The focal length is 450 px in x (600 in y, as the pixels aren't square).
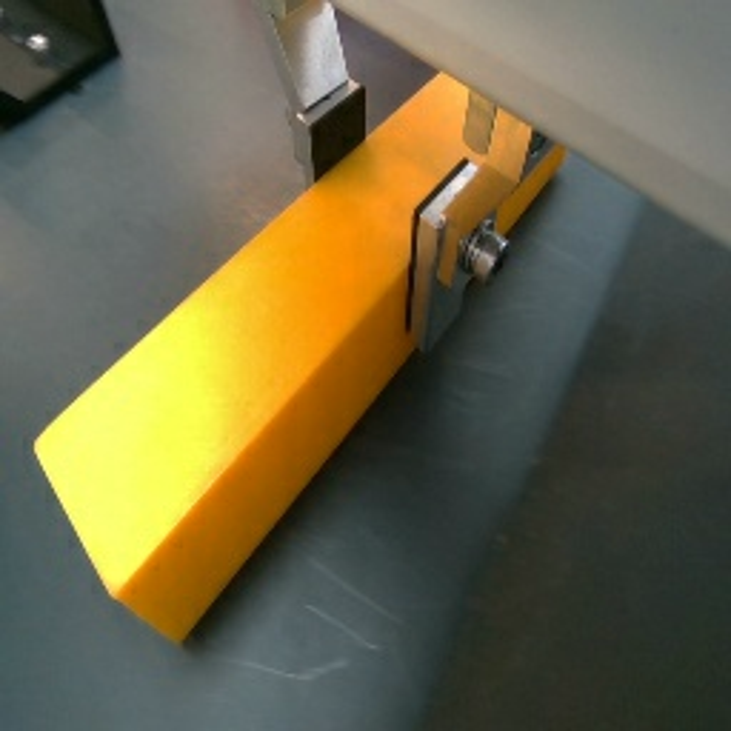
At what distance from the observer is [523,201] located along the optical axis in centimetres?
17.6

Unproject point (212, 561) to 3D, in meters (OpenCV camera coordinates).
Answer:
(-0.034, 0.035, 0.105)

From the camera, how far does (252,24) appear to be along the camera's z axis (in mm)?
266

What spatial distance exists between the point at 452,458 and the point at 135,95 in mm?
220

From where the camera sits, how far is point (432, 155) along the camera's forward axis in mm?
138

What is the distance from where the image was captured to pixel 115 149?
0.215 metres

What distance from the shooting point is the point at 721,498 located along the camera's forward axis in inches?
3.88

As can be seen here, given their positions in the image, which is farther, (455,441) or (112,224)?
(112,224)

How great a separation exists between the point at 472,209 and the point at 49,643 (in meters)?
0.139

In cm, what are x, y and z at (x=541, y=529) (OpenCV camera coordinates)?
(4.7, 3.1, 11.3)

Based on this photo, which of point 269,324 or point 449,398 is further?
point 449,398

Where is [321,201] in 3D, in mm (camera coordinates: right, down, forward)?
(-11, -36, 130)

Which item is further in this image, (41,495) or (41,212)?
(41,212)

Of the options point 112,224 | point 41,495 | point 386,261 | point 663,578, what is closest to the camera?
point 663,578

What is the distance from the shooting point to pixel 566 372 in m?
0.152

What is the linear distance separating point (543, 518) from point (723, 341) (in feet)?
0.191

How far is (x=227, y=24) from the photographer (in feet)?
0.876

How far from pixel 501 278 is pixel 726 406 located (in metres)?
0.079

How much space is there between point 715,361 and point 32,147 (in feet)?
0.938

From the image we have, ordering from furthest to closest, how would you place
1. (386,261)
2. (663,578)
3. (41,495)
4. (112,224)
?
(112,224)
(41,495)
(386,261)
(663,578)

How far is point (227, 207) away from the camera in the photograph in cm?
19.4

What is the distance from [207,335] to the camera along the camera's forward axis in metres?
0.110

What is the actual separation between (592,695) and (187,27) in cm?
30.9
